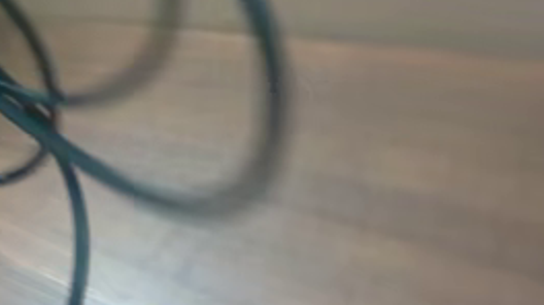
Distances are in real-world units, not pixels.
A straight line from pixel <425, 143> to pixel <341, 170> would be 0.07 m long.
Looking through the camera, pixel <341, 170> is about 0.61 m away.
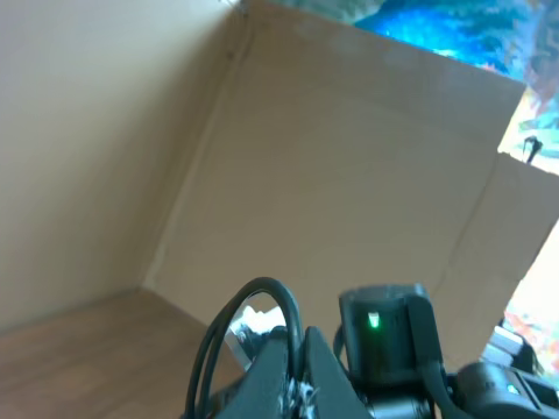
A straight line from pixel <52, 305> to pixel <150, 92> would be 0.46 m long.
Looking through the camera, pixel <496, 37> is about 1.99 m away.
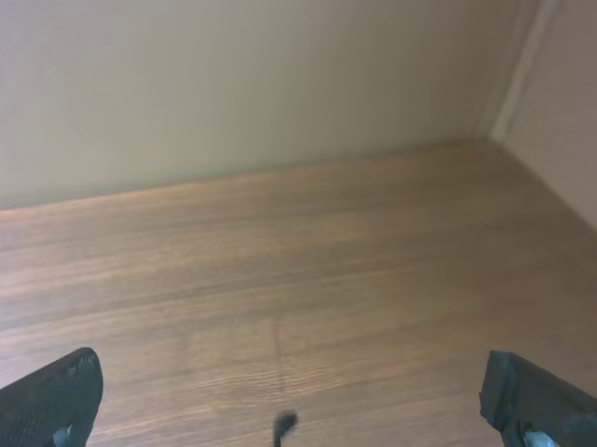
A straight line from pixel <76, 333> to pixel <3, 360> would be 0.08 m long.
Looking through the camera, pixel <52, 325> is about 0.47 m away.
